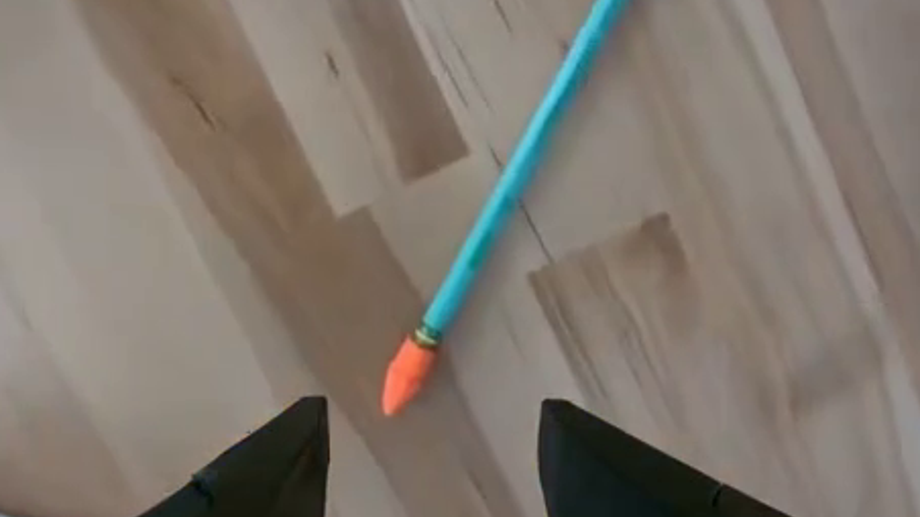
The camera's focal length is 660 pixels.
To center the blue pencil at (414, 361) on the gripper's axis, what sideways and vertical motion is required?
left: 0.2 centimetres; down: 2.5 centimetres

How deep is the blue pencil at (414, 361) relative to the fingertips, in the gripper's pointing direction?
roughly 8.7 centimetres

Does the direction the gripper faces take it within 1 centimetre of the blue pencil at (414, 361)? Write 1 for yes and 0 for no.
0

